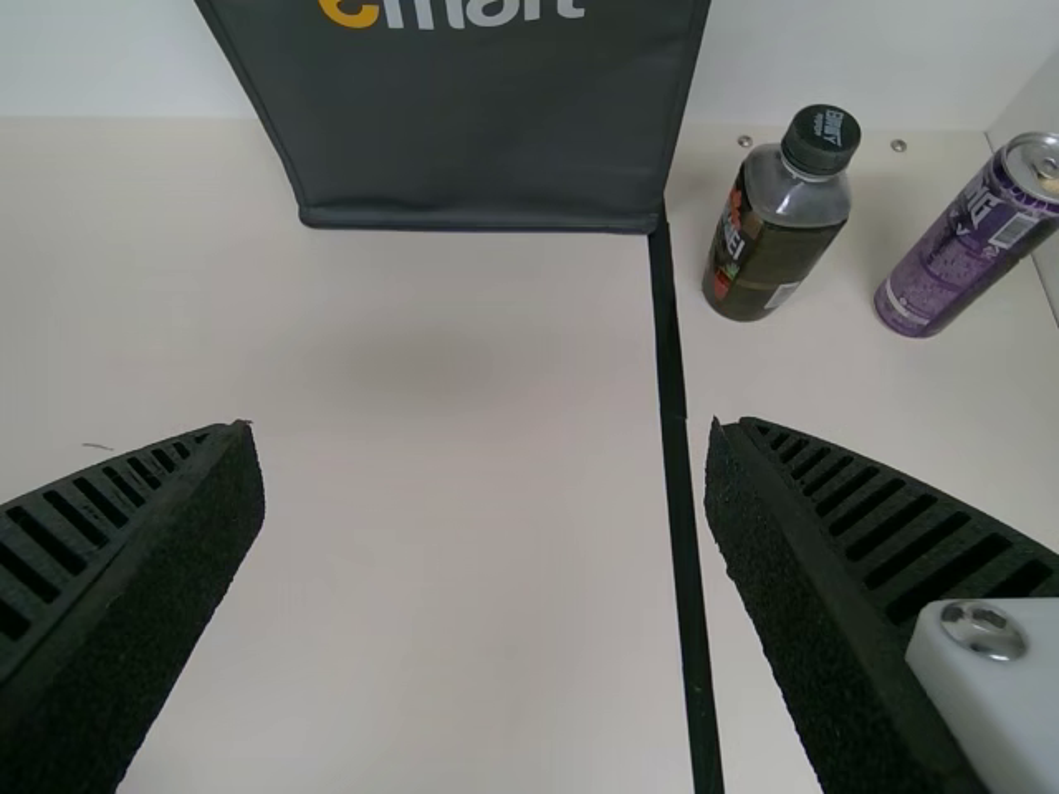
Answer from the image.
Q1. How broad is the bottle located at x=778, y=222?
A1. approximately 0.074m

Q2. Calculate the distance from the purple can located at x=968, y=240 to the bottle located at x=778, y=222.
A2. approximately 0.130m

